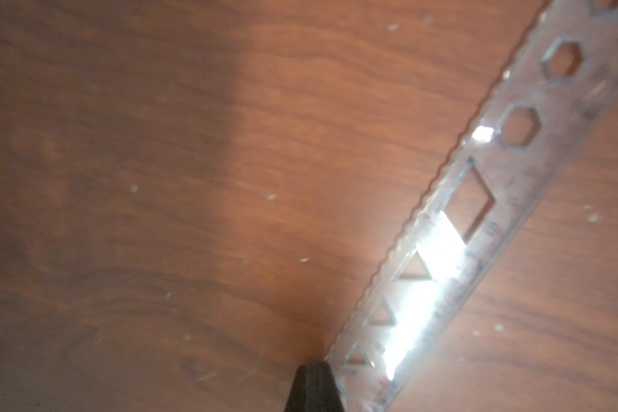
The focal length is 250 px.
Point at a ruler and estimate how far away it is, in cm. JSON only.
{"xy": [560, 75], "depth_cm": 7.3}
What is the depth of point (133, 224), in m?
0.09
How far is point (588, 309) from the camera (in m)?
0.09
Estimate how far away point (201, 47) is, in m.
0.08
